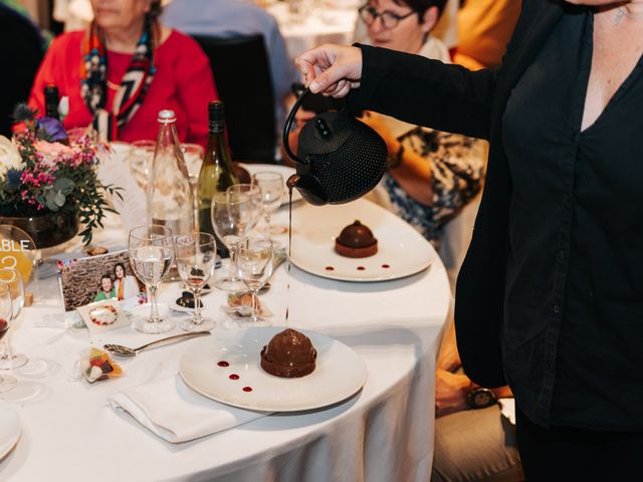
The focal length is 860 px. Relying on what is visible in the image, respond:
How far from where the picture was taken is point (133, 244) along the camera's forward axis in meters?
1.62

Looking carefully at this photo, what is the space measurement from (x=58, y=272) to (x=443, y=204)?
4.95 feet

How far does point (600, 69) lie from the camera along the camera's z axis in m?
1.33

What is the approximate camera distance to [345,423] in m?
1.41

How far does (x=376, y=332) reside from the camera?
167 centimetres

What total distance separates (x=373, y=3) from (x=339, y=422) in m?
1.78

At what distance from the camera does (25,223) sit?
69.4 inches

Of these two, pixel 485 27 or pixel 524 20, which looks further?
pixel 485 27

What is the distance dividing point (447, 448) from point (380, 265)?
18.2 inches

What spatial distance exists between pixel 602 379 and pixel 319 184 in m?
0.59

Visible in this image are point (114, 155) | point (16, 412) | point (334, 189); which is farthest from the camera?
point (114, 155)

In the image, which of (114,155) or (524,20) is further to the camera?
(114,155)

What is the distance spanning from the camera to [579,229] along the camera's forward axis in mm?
1316

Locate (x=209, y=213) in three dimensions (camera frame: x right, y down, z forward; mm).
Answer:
(-264, -65, 2018)

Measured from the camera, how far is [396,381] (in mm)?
1510

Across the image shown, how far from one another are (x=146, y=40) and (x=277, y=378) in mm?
1895

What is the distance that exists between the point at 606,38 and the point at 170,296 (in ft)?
3.24

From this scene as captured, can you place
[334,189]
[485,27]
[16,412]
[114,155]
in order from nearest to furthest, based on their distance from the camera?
[16,412] < [334,189] < [114,155] < [485,27]

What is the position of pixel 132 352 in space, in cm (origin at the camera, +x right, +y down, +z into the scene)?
(-34, 20, 155)

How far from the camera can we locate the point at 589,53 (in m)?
1.34

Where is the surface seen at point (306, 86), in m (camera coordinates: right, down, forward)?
(-0.03, -0.29, 1.61)

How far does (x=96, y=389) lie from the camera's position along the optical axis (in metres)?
1.45

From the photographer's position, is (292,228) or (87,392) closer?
(87,392)
